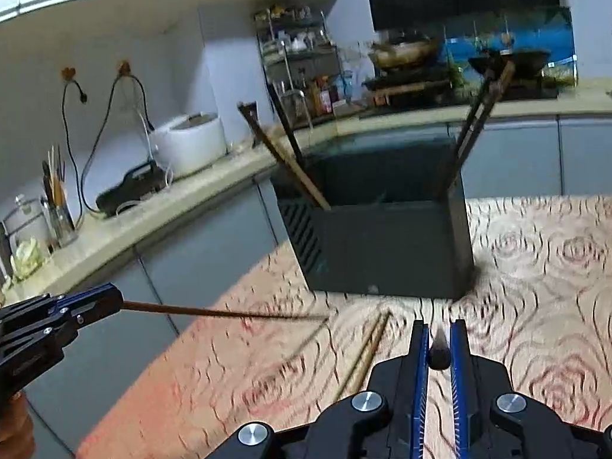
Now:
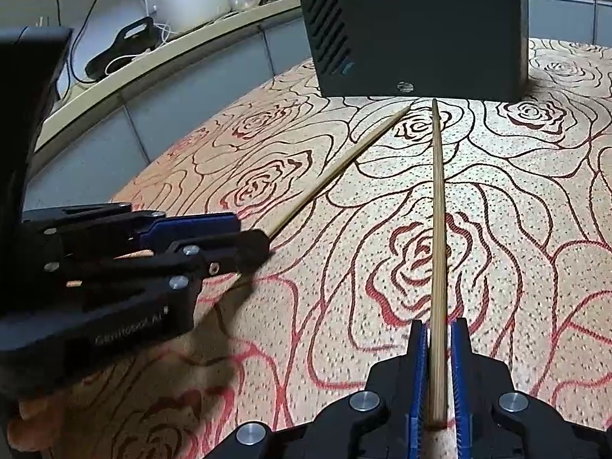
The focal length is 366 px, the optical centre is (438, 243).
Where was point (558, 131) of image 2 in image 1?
[486, 333]
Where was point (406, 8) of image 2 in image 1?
[363, 232]
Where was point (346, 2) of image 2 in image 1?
[316, 221]
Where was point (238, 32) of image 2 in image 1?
[235, 186]
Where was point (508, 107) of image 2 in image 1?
[451, 307]
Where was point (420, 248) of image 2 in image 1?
hidden
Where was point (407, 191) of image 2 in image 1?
hidden
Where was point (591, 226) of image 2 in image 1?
hidden
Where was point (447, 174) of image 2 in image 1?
hidden
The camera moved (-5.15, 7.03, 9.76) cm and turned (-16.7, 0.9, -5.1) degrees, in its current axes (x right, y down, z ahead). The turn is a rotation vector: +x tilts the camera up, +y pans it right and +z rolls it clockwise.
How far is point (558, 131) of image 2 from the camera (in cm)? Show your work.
In image 1: (486, 333)
Lens distortion: too large to triangulate
Estimated depth ≈ 24.8 cm
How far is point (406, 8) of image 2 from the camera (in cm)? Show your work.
In image 1: (363, 232)
Lens distortion: too large to triangulate
Estimated depth ≈ 26.0 cm
